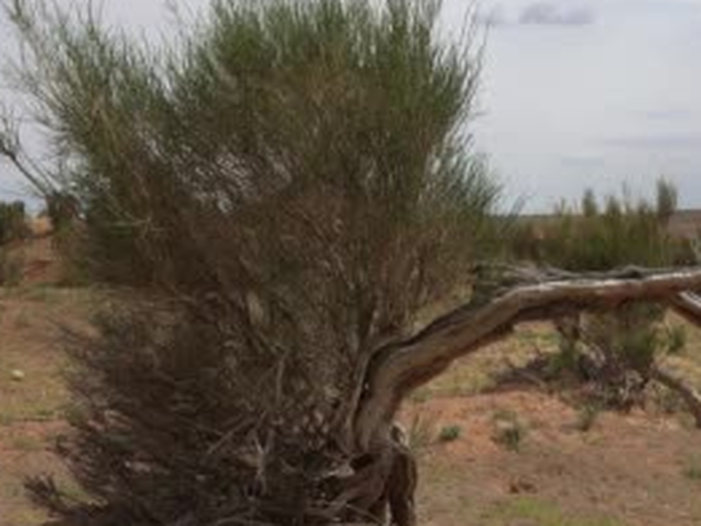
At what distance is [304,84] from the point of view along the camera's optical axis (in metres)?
10.5

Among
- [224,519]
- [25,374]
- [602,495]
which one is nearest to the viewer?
[224,519]

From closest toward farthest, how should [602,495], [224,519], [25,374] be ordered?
1. [224,519]
2. [602,495]
3. [25,374]

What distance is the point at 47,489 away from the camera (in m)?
11.4

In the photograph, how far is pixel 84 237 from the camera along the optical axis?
1133 centimetres

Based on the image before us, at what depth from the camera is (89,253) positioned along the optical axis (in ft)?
37.3

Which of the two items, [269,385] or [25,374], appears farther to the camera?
[25,374]

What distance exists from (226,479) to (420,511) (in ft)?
16.6

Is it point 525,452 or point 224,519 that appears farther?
point 525,452

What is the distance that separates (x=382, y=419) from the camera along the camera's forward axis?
11036 millimetres

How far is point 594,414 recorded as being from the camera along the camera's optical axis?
21.3m

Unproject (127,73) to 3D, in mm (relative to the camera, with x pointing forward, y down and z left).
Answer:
(11123, -1256, 1474)

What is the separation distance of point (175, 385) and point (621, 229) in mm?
18305

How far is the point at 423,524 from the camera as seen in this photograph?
15015mm

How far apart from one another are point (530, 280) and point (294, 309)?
5.32 ft

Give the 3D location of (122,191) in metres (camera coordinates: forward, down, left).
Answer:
(11.00, -0.47, 1.50)

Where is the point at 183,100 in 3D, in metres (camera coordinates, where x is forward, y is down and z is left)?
(10.98, -1.07, 1.09)

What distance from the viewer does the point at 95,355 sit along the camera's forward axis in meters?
11.4

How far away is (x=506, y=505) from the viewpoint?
16.4 metres

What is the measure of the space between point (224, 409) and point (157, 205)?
141cm

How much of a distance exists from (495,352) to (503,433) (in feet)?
31.1

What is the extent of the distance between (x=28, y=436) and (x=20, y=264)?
897 inches

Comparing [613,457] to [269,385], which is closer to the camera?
[269,385]
